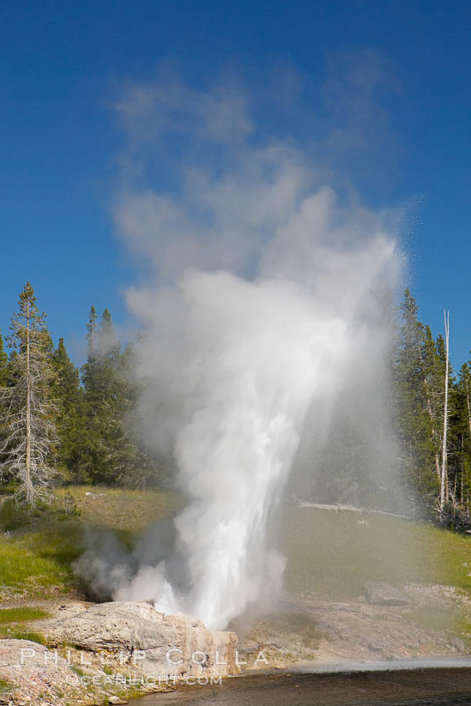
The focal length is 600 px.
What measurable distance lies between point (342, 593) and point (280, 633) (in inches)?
273

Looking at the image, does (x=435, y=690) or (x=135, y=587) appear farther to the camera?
(x=135, y=587)

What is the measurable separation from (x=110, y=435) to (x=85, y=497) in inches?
378

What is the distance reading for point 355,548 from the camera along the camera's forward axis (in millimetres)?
35228

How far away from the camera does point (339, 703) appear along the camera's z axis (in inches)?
556

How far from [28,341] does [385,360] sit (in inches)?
946

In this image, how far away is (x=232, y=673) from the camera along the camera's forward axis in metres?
17.5

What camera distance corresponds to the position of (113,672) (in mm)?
16029

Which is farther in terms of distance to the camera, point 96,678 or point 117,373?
point 117,373

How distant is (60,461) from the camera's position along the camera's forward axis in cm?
5576

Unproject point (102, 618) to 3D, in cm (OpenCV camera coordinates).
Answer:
(-378, 754, 1706)

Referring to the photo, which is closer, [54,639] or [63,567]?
[54,639]

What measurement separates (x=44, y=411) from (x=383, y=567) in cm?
2363

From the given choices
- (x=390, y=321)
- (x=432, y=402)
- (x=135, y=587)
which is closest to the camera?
(x=135, y=587)

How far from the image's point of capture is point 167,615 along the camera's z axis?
1774cm

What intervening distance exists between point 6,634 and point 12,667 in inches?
140

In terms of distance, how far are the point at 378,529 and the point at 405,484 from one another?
31.4 ft

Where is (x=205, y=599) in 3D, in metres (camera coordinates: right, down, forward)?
(-1.03, 8.48, 20.68)

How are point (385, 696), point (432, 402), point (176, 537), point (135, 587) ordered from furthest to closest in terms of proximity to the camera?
point (432, 402), point (176, 537), point (135, 587), point (385, 696)

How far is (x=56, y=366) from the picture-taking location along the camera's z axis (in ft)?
225

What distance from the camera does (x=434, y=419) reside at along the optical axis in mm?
58143

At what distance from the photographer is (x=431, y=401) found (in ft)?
198

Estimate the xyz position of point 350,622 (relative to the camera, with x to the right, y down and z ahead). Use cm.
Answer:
(433, 1015, 2263)
